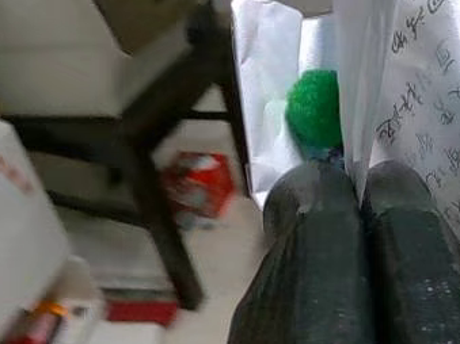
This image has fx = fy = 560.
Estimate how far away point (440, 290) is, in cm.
6.2
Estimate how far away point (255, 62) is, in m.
0.125
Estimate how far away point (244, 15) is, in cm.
12.8
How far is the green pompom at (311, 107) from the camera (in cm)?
12.5
